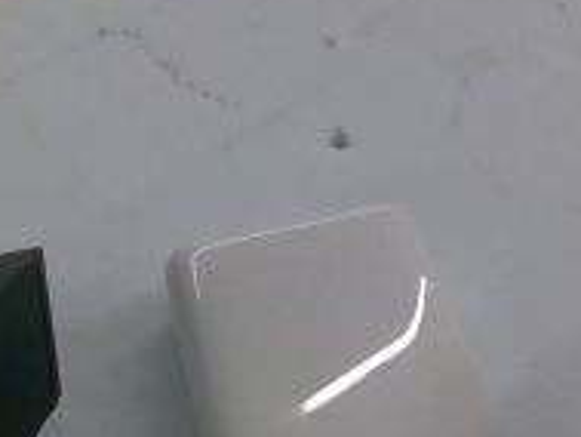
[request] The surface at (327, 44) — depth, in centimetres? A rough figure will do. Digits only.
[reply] 18
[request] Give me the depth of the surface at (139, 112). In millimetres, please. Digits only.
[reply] 165
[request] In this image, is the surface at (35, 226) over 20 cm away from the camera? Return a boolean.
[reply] false
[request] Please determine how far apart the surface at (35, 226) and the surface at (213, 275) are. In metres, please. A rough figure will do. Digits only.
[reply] 0.05
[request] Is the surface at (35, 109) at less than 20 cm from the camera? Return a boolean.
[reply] true
